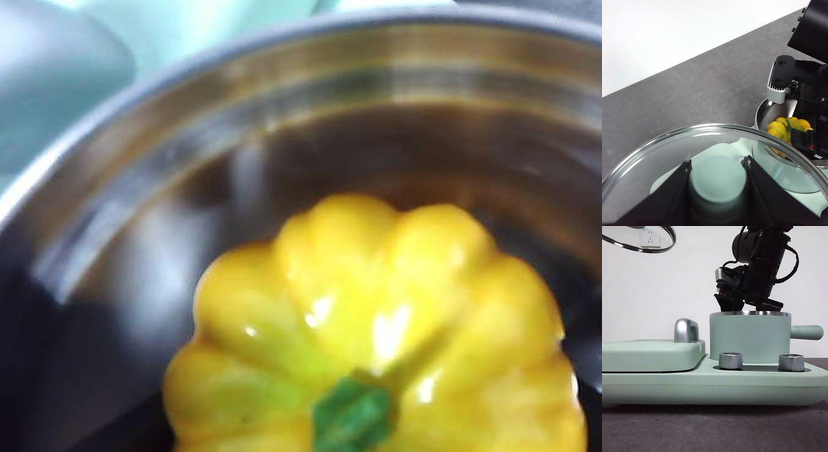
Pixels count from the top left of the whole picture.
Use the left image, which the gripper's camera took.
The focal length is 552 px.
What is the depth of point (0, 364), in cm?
10.0
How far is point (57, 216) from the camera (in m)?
0.105
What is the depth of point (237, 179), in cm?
12.6
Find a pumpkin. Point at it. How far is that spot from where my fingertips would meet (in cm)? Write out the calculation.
Where the fingertips would meet: pixel (376, 391), depth ~ 12.3 cm
Pumpkin: pixel (375, 395), depth ~ 8.2 cm
Ahead = object depth - fingertip depth = 8.2 - 12.3 = -4.1 cm
Right of the fingertips ~ 0.0 cm
Down from the fingertips ~ -0.9 cm
Distance = sqrt(ahead**2 + right**2 + down**2) = sqrt((-4.1)**2 + 0.0**2 + (-0.9)**2) = 4.2 cm
